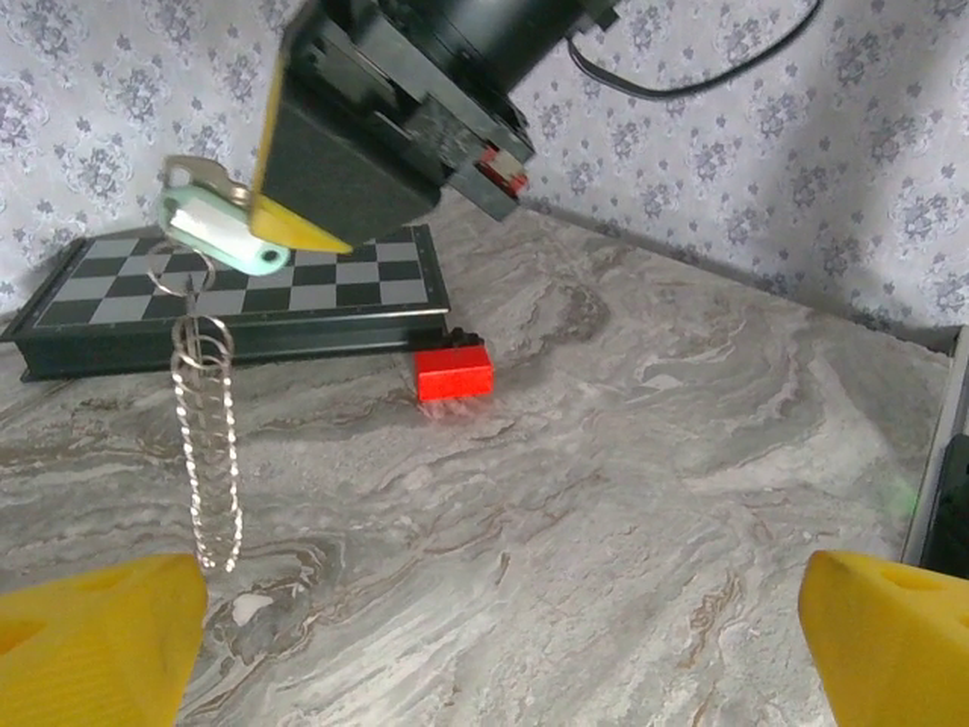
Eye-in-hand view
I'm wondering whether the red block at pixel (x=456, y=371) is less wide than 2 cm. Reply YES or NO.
NO
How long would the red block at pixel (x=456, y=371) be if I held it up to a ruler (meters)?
roughly 0.062 m
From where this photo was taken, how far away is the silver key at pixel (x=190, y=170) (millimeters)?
roughly 192 mm
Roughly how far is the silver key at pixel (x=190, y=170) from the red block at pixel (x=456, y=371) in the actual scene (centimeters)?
roughly 29.8 cm
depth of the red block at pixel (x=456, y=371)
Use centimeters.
roughly 47.4 cm
